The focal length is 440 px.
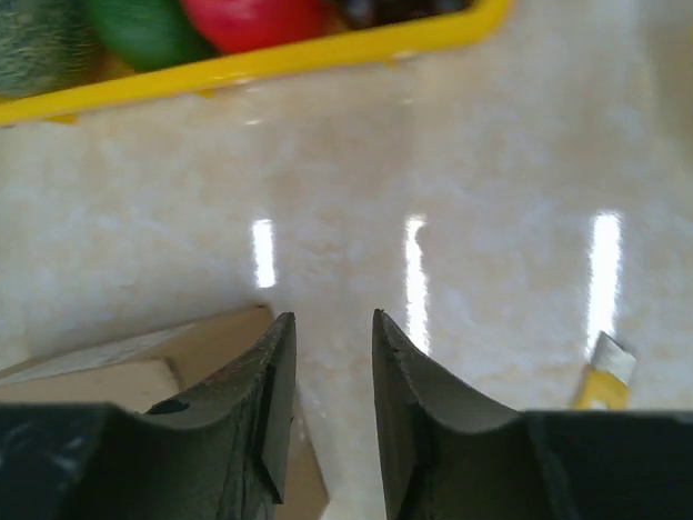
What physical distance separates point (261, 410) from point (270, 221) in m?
0.234

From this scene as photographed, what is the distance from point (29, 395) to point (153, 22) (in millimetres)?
231

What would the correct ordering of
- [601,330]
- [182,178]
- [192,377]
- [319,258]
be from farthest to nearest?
[182,178], [319,258], [601,330], [192,377]

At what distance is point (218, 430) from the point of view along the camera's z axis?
0.198 feet

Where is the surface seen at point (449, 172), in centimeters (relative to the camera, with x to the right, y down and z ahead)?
(6.2, -5.3, 26.4)

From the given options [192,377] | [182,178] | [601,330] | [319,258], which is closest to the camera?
[192,377]

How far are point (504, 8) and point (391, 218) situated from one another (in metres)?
0.130

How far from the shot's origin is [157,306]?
0.348 metres

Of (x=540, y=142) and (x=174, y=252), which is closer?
(x=540, y=142)

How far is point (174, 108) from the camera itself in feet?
1.029

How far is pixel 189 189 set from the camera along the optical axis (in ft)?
1.054

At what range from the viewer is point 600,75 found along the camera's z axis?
0.231 meters

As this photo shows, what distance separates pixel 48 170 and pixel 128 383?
0.232 metres

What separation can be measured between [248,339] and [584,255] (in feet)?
0.685

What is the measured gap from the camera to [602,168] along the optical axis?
23.8cm

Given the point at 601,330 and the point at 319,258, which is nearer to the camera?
the point at 601,330

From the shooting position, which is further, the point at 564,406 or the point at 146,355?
the point at 564,406

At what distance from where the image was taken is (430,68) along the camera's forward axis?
10.12 inches

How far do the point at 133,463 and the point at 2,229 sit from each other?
45.7 cm

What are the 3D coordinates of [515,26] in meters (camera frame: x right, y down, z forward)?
(0.094, -0.130, 0.240)

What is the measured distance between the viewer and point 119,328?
1.195ft

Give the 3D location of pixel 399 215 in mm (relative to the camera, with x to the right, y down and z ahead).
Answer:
(33, -29, 277)

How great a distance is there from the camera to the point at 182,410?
7.4cm
